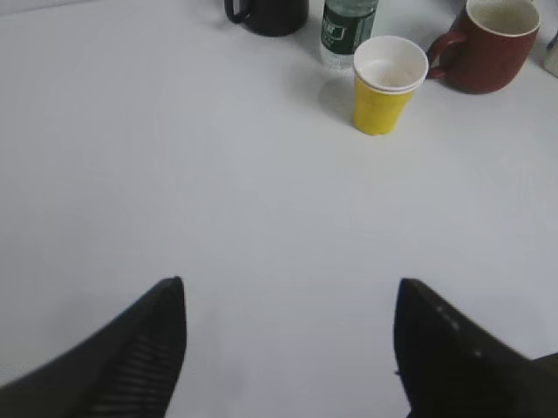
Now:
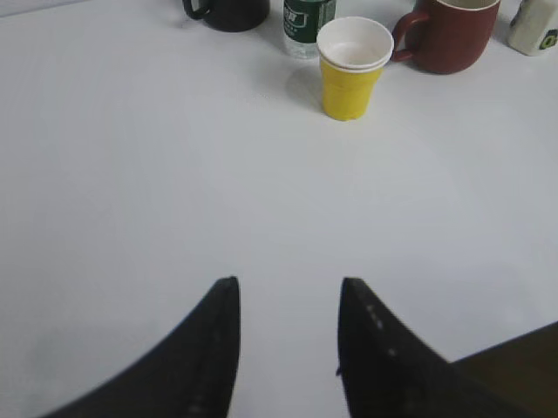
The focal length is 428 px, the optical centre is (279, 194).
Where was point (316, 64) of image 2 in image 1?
[350, 76]
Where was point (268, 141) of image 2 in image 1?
[297, 151]
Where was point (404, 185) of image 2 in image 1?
[427, 206]
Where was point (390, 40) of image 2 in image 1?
[425, 63]
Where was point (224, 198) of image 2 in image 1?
[253, 205]
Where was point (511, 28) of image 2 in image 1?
[548, 50]
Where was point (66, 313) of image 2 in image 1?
[104, 304]
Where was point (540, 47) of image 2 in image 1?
out of view
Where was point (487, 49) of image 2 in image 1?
[522, 71]
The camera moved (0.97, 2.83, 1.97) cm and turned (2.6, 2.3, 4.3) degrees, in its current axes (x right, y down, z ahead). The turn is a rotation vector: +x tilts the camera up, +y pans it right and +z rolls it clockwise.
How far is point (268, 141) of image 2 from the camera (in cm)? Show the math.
Same point in image 1: (297, 151)
Lens distortion: small
Corrected for the turn = (297, 151) rotated by (-2.6, -2.3, -4.3) degrees = (277, 170)
Parallax in y = 170 - 141 = 29 px
Pixels from centre = 170 - 194 = -24 px
Depth = (focal length * move down - pixels from centre * move ahead) / parallax = (428 * 2.83 - (-24) * 1.97) / 29 = (1211.24 - (-47.28)) / 29 = 1258.52 / 29 = 43.4 cm
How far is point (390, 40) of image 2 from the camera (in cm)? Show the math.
Same point in image 1: (425, 63)
Lens distortion: small
Corrected for the turn = (425, 63) rotated by (-2.6, -2.3, -4.3) degrees = (395, 76)
Parallax in y = 76 - 40 = 36 px
Pixels from centre = 76 - 194 = -118 px
Depth = (focal length * move down - pixels from centre * move ahead) / parallax = (428 * 2.83 - (-118) * 1.97) / 36 = (1211.24 - (-232.46)) / 36 = 1443.7 / 36 = 40.1 cm
